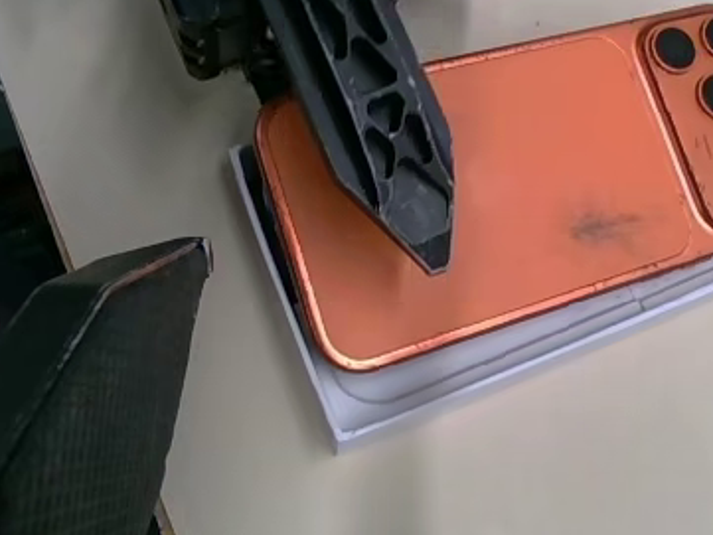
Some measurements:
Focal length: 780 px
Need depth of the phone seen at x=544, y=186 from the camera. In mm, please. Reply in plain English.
The estimated depth of the phone seen at x=544, y=186 from the camera is 226 millimetres.

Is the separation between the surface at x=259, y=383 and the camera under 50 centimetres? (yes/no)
Yes.

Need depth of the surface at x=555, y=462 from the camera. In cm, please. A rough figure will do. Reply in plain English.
From the viewpoint of this photo, the surface at x=555, y=462 is 21 centimetres away.

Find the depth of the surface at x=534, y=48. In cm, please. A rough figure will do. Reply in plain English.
From where the picture was taken, the surface at x=534, y=48 is about 23 centimetres away.

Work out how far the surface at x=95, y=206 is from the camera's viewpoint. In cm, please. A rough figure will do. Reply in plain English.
Seen from the camera, the surface at x=95, y=206 lies at a depth of 24 centimetres.

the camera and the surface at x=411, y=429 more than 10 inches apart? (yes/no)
No.

